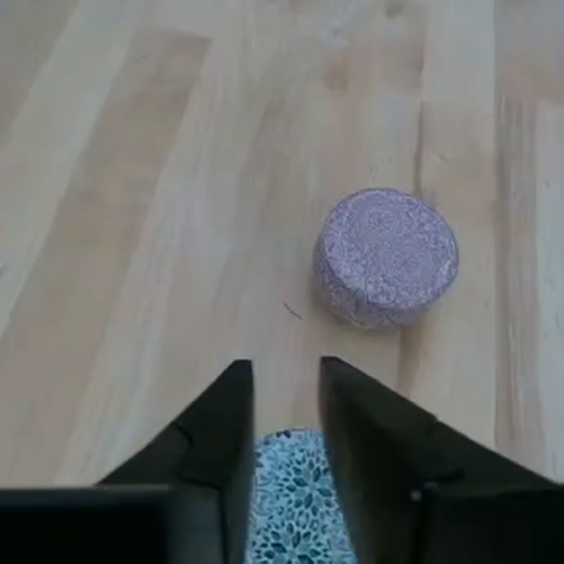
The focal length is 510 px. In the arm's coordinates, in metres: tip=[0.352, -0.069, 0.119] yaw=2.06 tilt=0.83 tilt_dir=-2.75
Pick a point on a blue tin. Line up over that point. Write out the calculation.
Blue tin: at (293, 509)
Spot straight below the gripper: (229, 462)
Gap right in the picture: about 0.019 m
Gap up in the picture: about -0.020 m
Picture right, in the arm's axes = (cos(yaw), sin(yaw)) = (cos(2.06), sin(2.06)) = (-0.470, 0.883)
Picture up, in the arm's axes = (-sin(yaw), cos(yaw)) = (-0.883, -0.470)
Move = gap right * picture right + gap up * picture up = 0.019 * (-0.470, 0.883) + (-0.020) * (-0.883, -0.470) = (0.009, 0.026) m
New position = tip + move = (0.352, -0.069) + (0.009, 0.026) = (0.361, -0.043) m
Length of the move = sqrt(0.009^2 + 0.026^2) = 0.028 m
Lined up before the move (within 0.02 m)? 0.028 >= 0.02, so no
